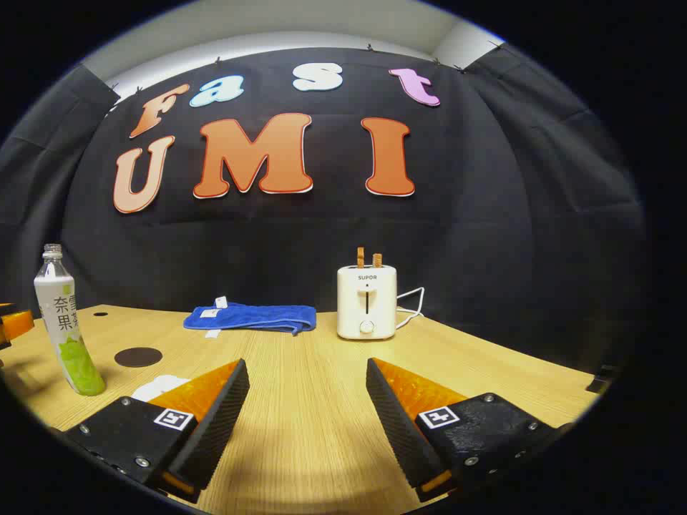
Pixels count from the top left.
Input: What's the z-distance of point column 260, row 403 from the camera? Use a full sentence.
Output: Relative to the camera, point column 260, row 403 sits at a depth of 0.210 meters.
Input: Based on this photo, what's the distance between point column 213, row 164 and point column 434, row 164? Reply in plain English.
Output: Straight-line distance, point column 213, row 164 to point column 434, row 164: 0.748 meters.
Input: what's the real distance point column 260, row 403 to point column 122, row 194
Use a full sentence.
Output: The segment joining point column 260, row 403 and point column 122, row 194 has a length of 0.897 meters.
